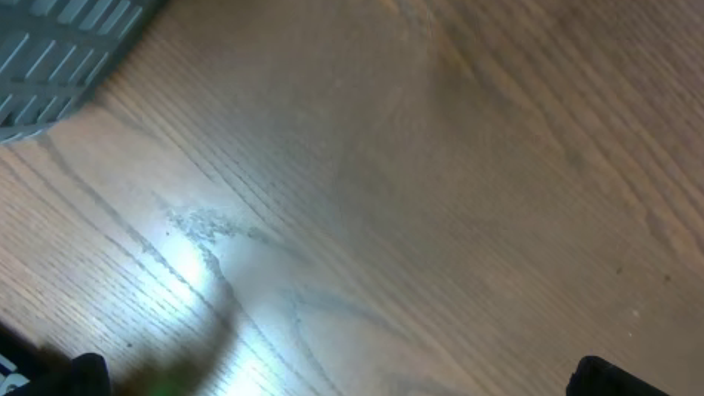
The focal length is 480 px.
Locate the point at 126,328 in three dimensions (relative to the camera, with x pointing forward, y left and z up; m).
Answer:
(0.376, 0.181, -0.105)

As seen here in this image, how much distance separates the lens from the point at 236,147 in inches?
14.16

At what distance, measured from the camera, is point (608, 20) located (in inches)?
13.93

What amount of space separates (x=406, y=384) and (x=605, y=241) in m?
0.192

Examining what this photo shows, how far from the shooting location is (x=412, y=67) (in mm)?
355

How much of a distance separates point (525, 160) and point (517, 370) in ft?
0.552

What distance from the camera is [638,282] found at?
0.381 metres

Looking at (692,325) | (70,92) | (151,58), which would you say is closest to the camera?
(70,92)

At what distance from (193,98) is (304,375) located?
0.767 feet

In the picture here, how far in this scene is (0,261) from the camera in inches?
14.43

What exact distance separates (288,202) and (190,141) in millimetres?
86

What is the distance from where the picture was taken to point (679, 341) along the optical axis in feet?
1.273

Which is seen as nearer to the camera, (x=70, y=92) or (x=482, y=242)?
(x=70, y=92)

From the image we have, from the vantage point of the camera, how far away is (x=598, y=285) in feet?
1.248

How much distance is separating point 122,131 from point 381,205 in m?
0.203

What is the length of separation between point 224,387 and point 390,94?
10.55 inches

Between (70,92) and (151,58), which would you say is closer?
(70,92)

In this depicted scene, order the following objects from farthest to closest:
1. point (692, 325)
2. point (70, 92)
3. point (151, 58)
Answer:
point (692, 325), point (151, 58), point (70, 92)

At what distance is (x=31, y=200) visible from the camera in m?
0.361

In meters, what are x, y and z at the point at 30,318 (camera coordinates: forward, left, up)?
(0.373, 0.260, -0.097)

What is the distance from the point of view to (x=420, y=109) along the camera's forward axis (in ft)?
1.178

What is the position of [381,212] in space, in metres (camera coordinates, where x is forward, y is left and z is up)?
(0.369, -0.022, -0.011)
